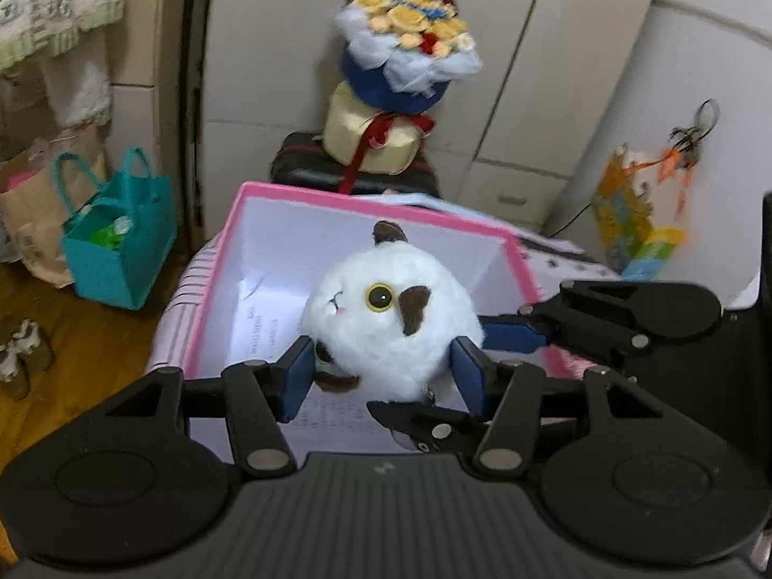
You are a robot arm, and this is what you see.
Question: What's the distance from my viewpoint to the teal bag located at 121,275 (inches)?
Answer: 28 in.

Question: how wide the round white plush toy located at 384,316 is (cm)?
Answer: 6 cm.

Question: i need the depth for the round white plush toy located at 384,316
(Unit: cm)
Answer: 15 cm.

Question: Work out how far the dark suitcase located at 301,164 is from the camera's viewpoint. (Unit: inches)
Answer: 31 in.

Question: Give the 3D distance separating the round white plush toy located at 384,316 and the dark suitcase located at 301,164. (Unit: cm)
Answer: 68 cm.

